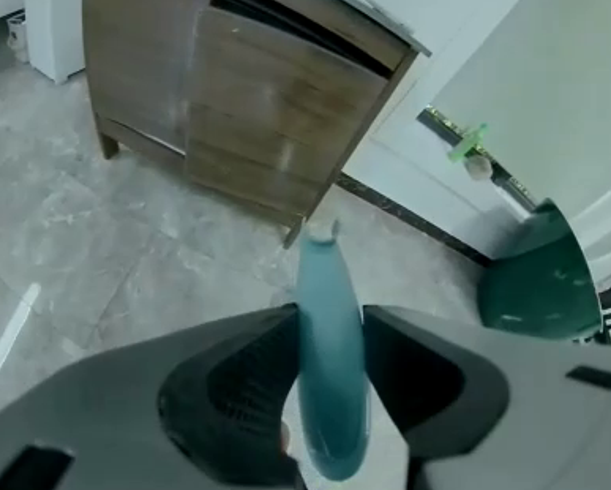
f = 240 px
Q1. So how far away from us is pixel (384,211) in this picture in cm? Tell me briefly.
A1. The depth is 127.9 cm.

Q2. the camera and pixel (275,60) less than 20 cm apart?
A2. no

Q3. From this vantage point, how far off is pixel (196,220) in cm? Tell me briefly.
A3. About 80.4 cm from the camera.

